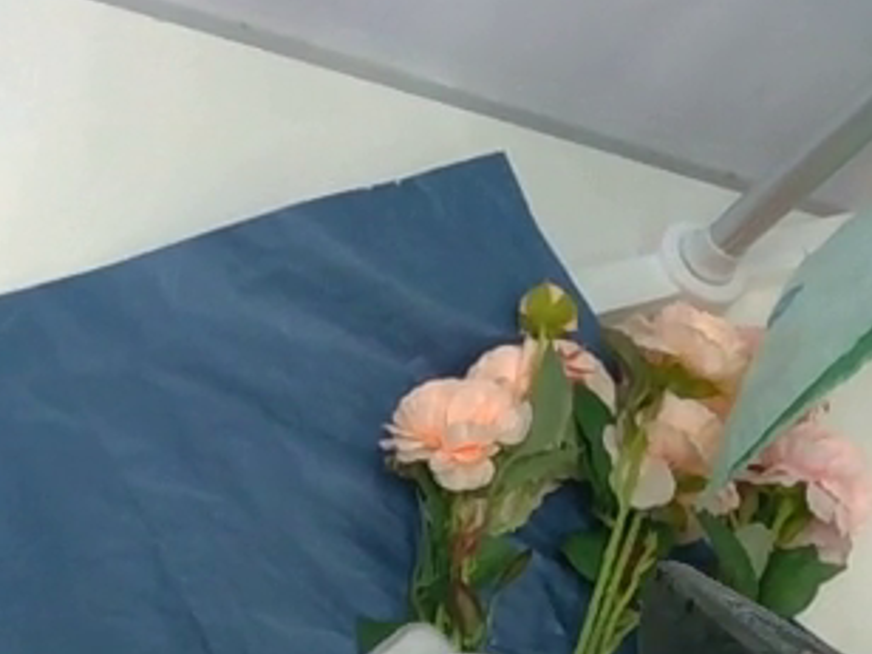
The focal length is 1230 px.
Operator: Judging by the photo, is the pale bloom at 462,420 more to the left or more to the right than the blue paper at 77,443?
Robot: Right.
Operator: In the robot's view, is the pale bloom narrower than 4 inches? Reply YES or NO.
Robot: YES.
